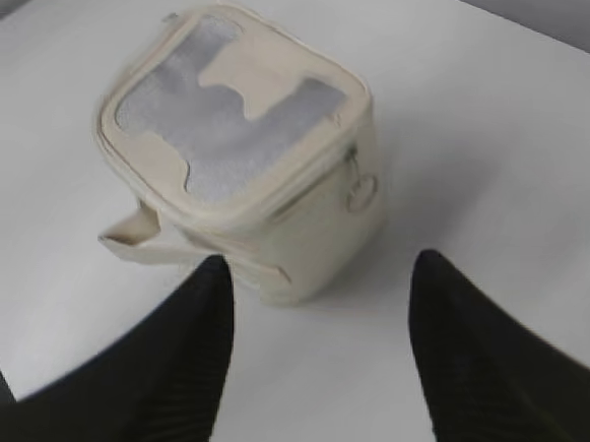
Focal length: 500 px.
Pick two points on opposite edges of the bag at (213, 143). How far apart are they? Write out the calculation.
Physical size ≈ 20.4 cm
Edge pixels: (100, 108), (382, 195)
Size in pixels = √((382 − 100)² + (195 − 108)²) = 295 px
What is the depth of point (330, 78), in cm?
30.4
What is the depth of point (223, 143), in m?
0.297
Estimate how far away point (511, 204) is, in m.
0.376
